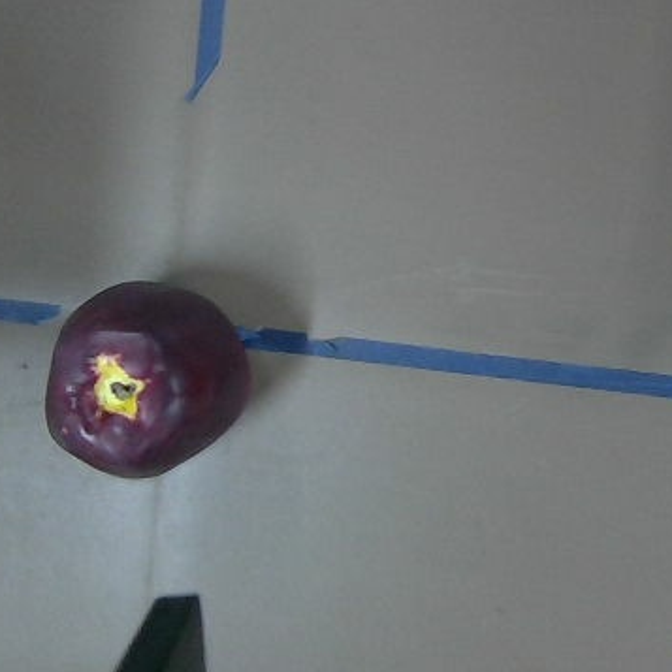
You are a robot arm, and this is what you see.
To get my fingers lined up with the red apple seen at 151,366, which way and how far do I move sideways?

0.102m left

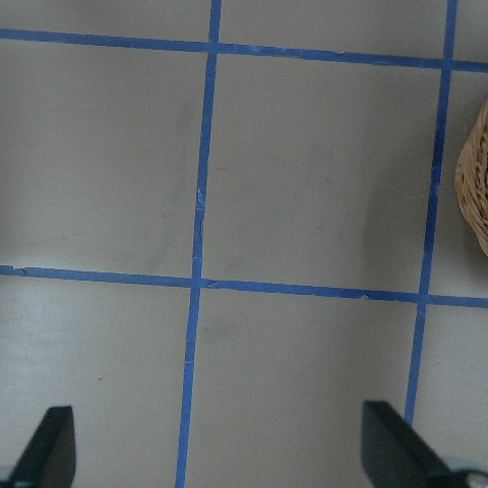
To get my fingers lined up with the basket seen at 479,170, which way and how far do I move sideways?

0.246m right

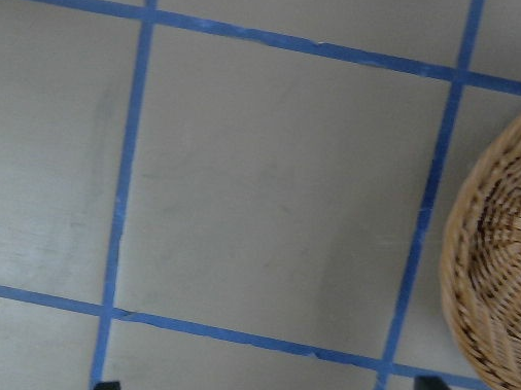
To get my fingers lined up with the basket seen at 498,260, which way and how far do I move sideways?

0.194m right

